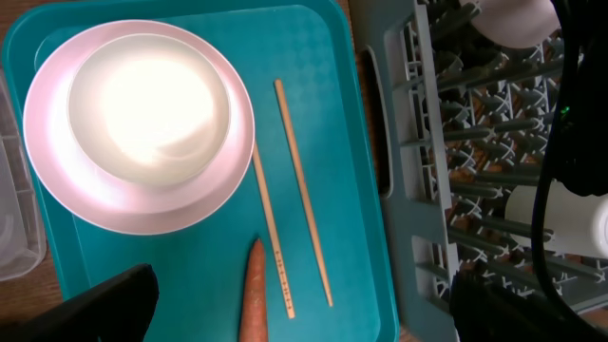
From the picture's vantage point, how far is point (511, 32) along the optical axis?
10.99 inches

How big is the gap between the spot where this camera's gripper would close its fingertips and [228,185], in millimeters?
206

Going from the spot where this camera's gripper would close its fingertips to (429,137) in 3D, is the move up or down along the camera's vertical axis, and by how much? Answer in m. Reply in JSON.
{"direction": "up", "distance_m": 0.063}

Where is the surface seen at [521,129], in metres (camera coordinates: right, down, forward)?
(0.246, -0.048, 0.349)

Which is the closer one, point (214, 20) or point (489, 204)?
point (214, 20)

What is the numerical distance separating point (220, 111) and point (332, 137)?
11.5cm

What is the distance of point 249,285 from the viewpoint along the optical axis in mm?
294

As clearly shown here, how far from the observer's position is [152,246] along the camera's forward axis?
28.9 cm

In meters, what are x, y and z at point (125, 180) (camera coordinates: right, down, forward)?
(-0.161, 0.007, 0.276)

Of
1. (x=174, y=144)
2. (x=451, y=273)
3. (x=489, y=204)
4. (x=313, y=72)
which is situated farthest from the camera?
(x=489, y=204)

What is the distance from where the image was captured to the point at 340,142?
32.5cm

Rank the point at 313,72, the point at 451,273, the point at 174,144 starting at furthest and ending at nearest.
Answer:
the point at 313,72, the point at 174,144, the point at 451,273

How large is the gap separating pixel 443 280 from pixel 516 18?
0.777 feet

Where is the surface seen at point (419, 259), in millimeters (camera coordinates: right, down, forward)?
(108, 83, 290)

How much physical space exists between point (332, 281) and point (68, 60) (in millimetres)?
318

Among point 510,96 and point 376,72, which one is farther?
point 510,96

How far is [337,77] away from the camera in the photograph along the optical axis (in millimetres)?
321

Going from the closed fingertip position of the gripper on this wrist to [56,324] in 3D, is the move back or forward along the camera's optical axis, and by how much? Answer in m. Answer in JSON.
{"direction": "back", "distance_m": 0.036}

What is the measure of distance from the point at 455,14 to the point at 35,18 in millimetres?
356

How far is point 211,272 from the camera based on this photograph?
11.85 inches

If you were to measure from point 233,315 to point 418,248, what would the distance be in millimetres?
193

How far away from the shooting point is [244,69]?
0.301m

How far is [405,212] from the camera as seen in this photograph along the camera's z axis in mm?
296

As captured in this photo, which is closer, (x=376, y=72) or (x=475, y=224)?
(x=376, y=72)

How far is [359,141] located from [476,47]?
16.9 centimetres

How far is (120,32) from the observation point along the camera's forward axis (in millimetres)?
264

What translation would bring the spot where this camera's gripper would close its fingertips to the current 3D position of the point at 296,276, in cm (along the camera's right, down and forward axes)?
(-0.7, 7.5, 22.4)
